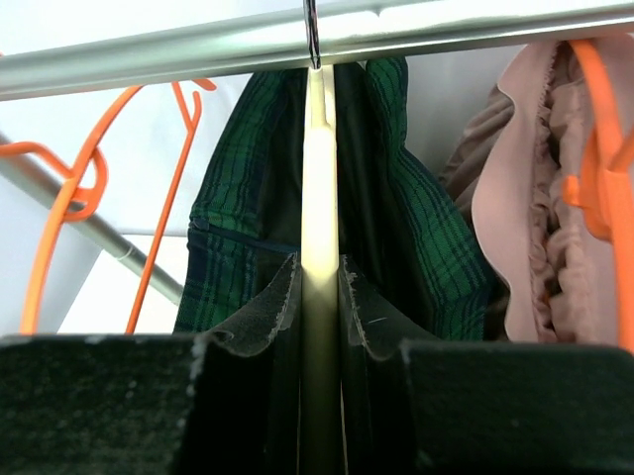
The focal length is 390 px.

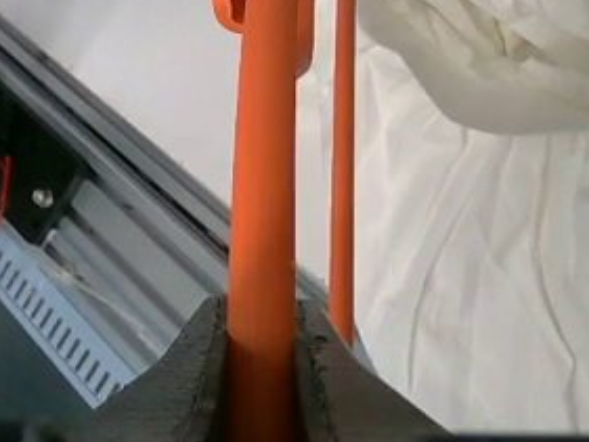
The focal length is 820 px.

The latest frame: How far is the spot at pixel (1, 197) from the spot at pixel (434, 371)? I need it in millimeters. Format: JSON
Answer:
{"result_mm": 352}
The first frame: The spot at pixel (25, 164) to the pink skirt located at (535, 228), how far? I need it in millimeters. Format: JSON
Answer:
{"result_mm": 339}
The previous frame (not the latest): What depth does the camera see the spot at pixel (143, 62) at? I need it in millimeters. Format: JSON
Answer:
{"result_mm": 153}
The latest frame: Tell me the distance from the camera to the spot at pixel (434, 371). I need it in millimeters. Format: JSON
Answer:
{"result_mm": 424}
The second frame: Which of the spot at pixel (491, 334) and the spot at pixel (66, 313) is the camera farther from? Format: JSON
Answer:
{"result": "spot at pixel (66, 313)"}
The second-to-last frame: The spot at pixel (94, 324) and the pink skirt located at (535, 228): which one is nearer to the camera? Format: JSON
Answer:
{"result": "pink skirt located at (535, 228)"}
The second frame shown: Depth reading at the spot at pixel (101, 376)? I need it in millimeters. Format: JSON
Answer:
{"result_mm": 548}
